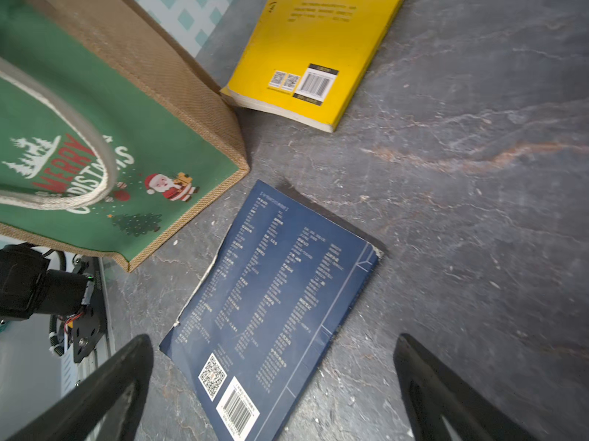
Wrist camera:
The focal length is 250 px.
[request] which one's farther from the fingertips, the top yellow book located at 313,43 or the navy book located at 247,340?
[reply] The top yellow book.
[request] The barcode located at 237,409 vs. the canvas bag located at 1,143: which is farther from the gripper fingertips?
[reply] The canvas bag.
